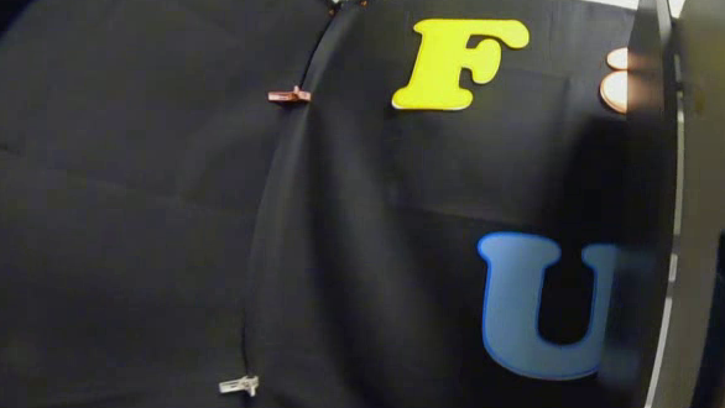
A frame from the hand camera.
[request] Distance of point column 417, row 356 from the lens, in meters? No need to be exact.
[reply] 0.71 m
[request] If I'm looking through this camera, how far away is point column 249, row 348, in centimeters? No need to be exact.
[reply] 79 cm
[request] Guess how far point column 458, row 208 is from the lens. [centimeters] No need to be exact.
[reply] 76 cm
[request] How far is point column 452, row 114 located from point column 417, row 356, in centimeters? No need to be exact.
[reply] 57 cm
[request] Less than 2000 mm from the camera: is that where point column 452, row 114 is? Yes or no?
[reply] Yes
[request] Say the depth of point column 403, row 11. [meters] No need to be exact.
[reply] 0.97 m
